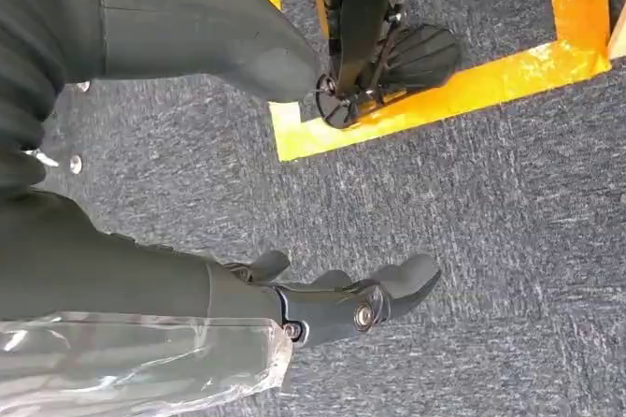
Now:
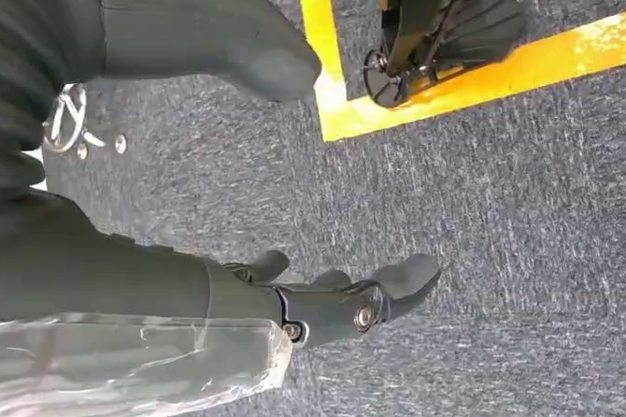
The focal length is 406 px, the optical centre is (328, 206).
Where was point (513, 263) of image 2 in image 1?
[457, 273]
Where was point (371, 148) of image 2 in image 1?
[324, 166]
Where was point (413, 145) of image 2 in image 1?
[363, 163]
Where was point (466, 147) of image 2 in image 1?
[412, 165]
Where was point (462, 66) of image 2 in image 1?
[405, 91]
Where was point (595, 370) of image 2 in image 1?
[533, 371]
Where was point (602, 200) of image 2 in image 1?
[532, 212]
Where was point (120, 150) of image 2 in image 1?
[76, 171]
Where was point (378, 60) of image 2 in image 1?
[328, 84]
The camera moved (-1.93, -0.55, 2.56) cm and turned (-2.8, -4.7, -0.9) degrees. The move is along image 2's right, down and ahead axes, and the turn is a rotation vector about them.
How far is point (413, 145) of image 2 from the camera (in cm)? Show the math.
Match in image 1: (363, 163)
Lens distortion: small
Corrected for the turn = (363, 163) rotated by (2.8, 4.7, 0.9) degrees = (398, 143)
Parallax in x = 398 − 413 = -15 px
Pixels from centre = 398 − 328 = 70 px
Depth = (focal length × move right − pixels from centre × move ahead) ÷ parallax = (406 × (-1.93) − 70 × 2.56) ÷ (-15) = (-783.58 − 179.2) ÷ (-15) = -962.78 ÷ (-15) = 64.2 cm
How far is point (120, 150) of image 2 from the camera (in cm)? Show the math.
Match in image 1: (76, 171)
Lens distortion: small
Corrected for the turn = (76, 171) rotated by (2.8, 4.7, 0.9) degrees = (119, 149)
Parallax in x = 119 − 120 = -1 px, too small to triangulate
Depth ≈ 108.4 cm
